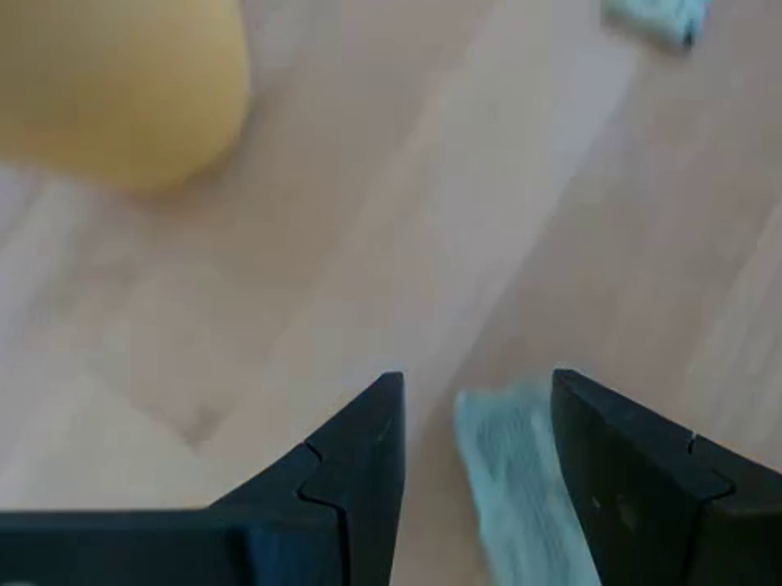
Question: Give the up/down error between the gripper's forward axis and the pale green packet at 507,471, measured in the wrist camera view.
Answer: 26 mm down.

Question: Along the direction of approach, how far does the pale green packet at 507,471 lie ahead of the tips?
Answer: 7 mm.

Question: Please report the left/right offset of the pale green packet at 507,471 from the gripper.
Answer: 9 mm to the right.

